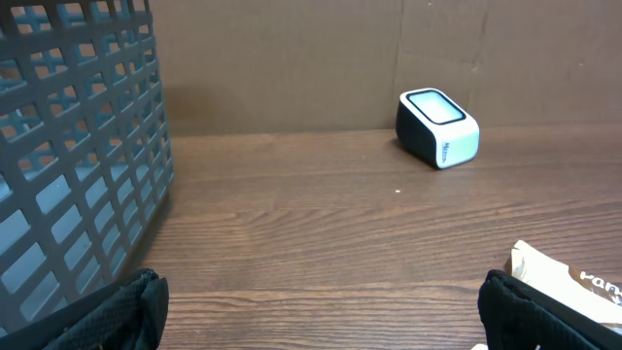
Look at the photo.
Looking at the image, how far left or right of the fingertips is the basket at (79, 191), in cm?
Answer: 15.3 centimetres to the left
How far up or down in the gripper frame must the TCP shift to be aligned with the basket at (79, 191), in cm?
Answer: 2.8 centimetres down
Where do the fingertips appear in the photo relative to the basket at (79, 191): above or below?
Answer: below
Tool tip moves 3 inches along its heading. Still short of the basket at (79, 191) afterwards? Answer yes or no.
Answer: yes
